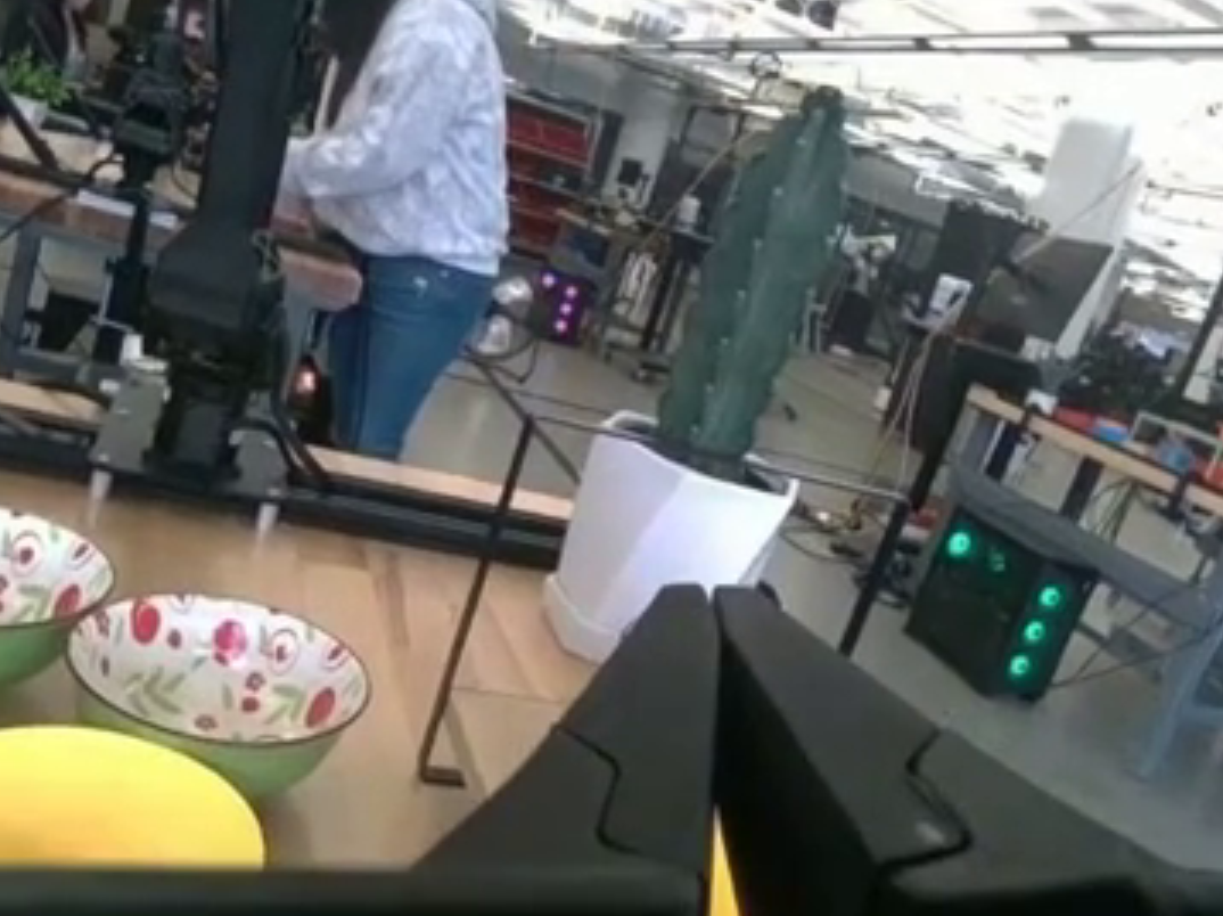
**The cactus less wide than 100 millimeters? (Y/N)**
Y.

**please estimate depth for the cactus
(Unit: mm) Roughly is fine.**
Approx. 618 millimeters.

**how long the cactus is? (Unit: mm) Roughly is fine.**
Approx. 225 millimeters.

